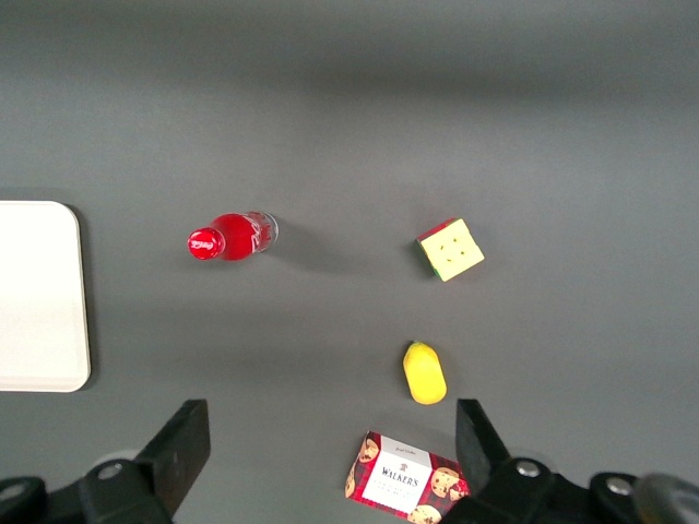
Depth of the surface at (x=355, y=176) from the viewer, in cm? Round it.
The distance between the lens and the surface at (x=355, y=176) is 54 cm.
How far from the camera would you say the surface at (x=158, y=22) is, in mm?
The surface at (x=158, y=22) has a depth from the camera of 517 mm.
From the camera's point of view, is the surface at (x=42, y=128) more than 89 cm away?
No
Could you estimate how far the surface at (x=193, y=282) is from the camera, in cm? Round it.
Seen from the camera, the surface at (x=193, y=282) lies at a depth of 56 cm.
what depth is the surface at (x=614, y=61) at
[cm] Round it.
The z-distance from the camera to the surface at (x=614, y=61) is 52 cm.
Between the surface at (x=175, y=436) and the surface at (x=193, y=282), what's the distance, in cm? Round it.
Between the surface at (x=175, y=436) and the surface at (x=193, y=282), the distance is 47 cm.
